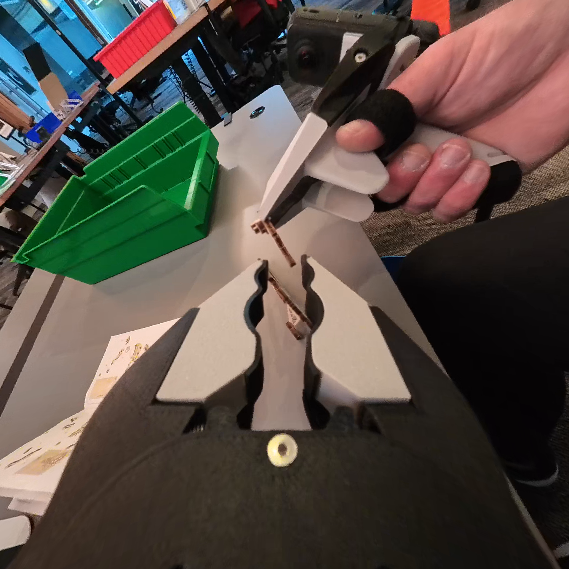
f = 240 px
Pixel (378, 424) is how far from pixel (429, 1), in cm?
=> About 170.2 centimeters.
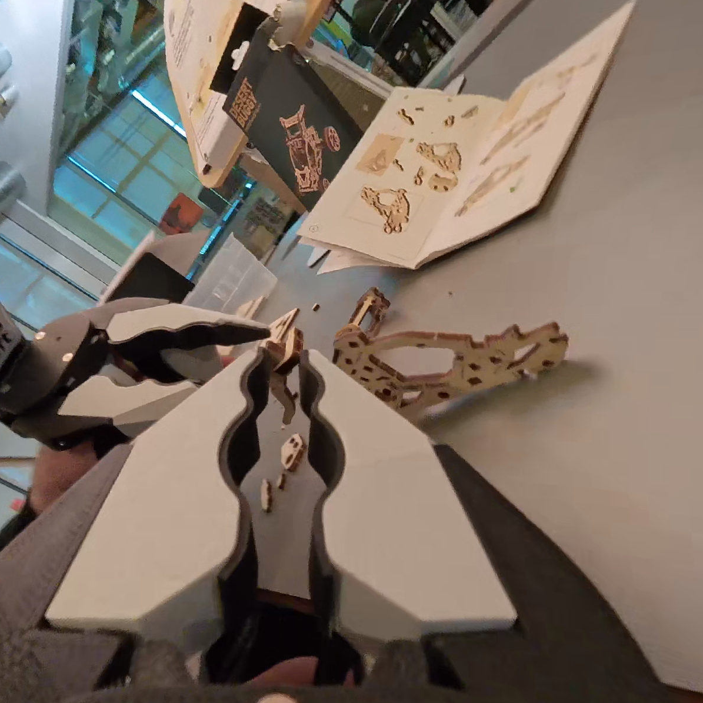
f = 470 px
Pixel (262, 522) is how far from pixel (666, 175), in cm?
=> About 24.6 centimeters.
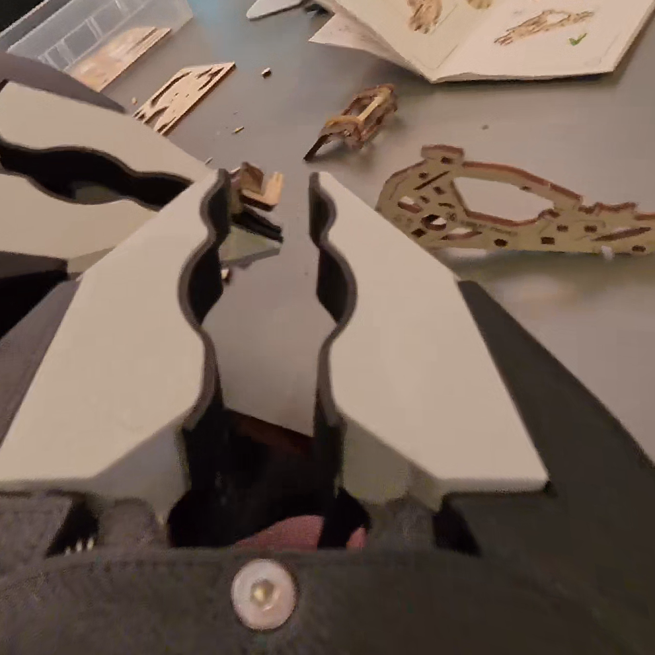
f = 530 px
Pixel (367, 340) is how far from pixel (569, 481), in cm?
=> About 3.1 centimeters.
